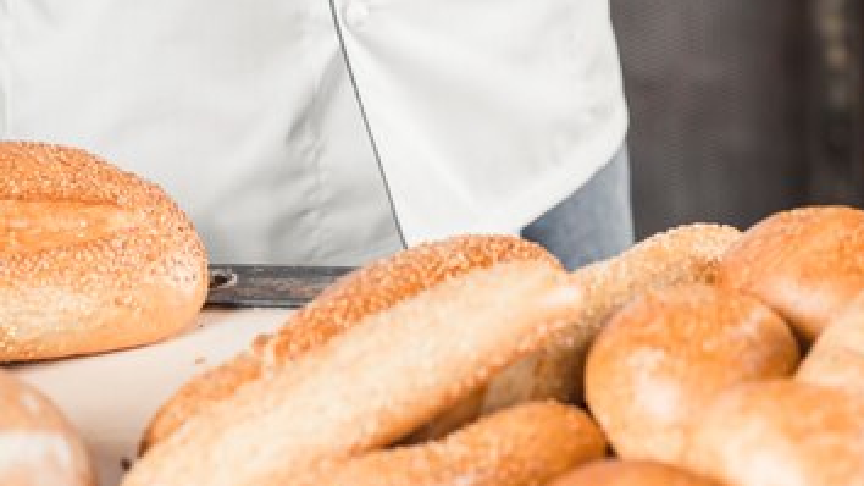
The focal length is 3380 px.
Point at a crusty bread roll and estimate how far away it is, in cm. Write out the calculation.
Pixel: (338, 318)
Edges: (142, 440), (523, 240)
Apparent span = sqrt((523 - 142)**2 + (440 - 240)**2) = 430 px
True span ~ 17.2 cm
Distance = focal length * true span / apparent span = 3380 * 17.2 / 430 = 135.2 cm
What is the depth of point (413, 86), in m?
1.86
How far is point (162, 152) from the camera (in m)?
1.82
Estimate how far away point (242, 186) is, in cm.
183.3
